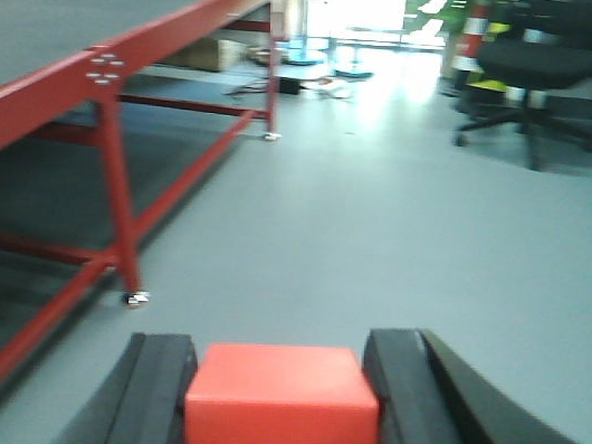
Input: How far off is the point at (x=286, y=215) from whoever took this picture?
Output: ~7.0 ft.
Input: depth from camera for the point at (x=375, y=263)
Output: ~6.2 ft.
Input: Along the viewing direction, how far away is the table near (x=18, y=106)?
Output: ~3.4 ft.
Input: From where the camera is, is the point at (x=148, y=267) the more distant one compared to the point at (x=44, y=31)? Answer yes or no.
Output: Yes.
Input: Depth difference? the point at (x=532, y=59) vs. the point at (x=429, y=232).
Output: ~1.1 ft.
